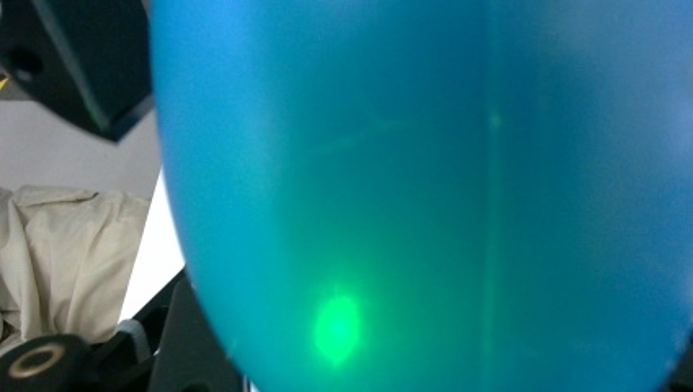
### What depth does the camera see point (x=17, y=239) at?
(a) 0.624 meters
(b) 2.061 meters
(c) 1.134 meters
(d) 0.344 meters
d

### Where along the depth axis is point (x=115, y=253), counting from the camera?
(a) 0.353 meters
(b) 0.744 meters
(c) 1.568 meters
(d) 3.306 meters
a

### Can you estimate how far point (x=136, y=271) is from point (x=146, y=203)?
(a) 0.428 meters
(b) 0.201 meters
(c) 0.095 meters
b

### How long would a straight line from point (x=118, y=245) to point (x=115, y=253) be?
0.009 meters

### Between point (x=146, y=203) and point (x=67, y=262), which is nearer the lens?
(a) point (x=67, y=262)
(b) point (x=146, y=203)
a

